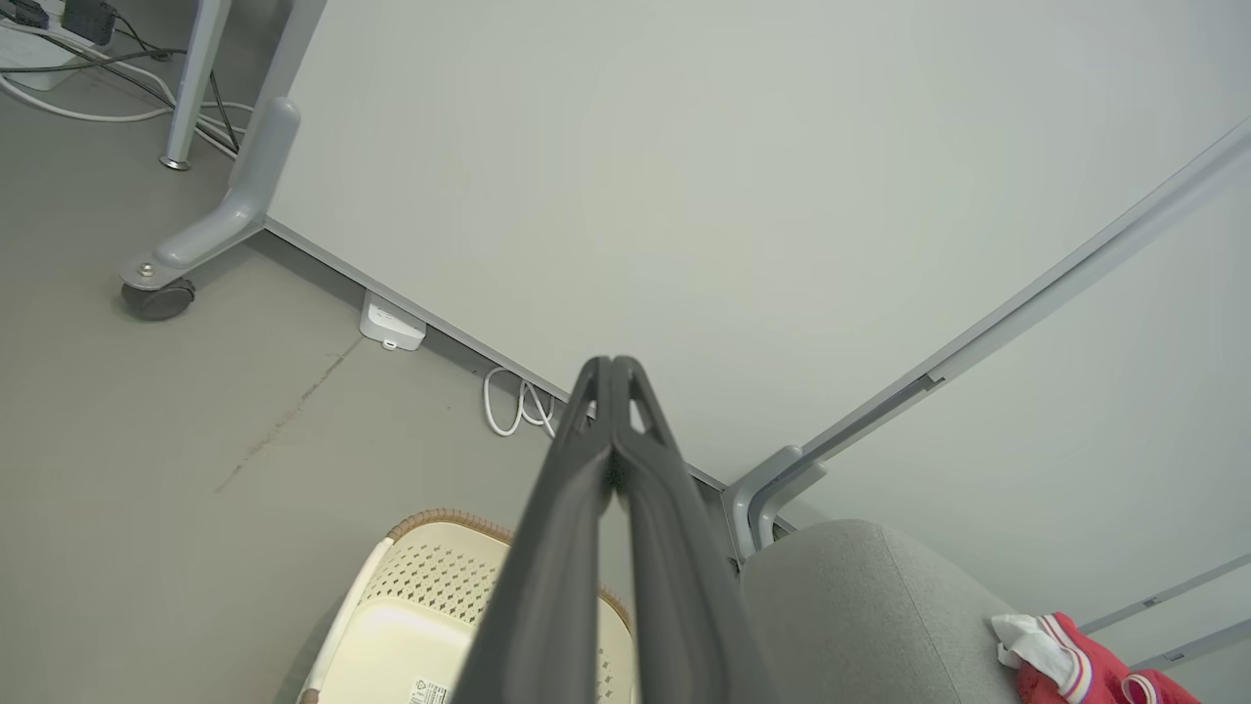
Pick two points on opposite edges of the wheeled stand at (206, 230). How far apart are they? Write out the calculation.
Actual size ≈ 28.5 cm
Opposite edges: (133, 313), (295, 132)
Size in pixels = √((295 − 133)² + (313 − 132)²) = 243 px
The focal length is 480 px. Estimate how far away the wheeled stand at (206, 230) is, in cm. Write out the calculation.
Distance from the camera = focal length × actual size / size in pixels = 480 × 28.5 / 243 = 56.3 cm
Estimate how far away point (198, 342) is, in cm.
56.4
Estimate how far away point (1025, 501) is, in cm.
99.3
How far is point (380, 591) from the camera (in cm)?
47.8
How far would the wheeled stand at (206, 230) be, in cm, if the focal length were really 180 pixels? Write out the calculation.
Distance from the camera = focal length × actual size / size in pixels = 180 × 28.5 / 243 = 21.1 cm
